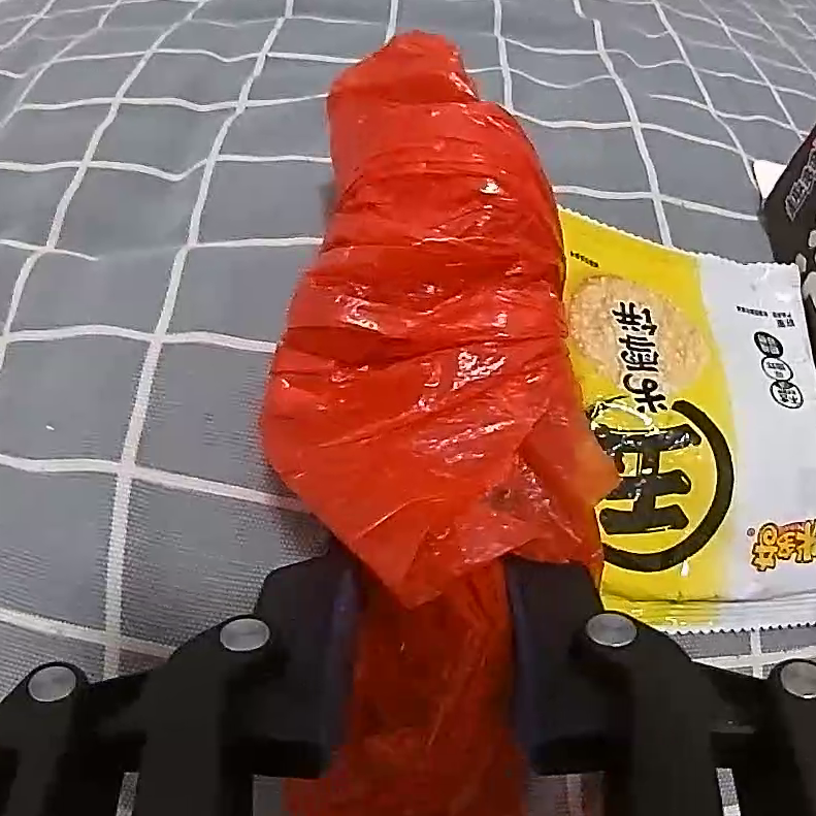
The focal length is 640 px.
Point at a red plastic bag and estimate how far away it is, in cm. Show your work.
Position in the image: (420, 408)
Edges: (271, 465), (615, 480)
Apparent span = sqrt((615 - 271)^2 + (480 - 465)^2) = 344 px
True span: about 6.2 cm
Distance = focal length * true span / apparent span = 640 * 6.2 / 344 = 11.5 cm
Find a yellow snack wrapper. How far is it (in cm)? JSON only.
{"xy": [689, 352], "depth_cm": 15.1}
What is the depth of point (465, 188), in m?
0.117
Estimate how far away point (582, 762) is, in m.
0.063
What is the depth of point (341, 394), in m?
0.109
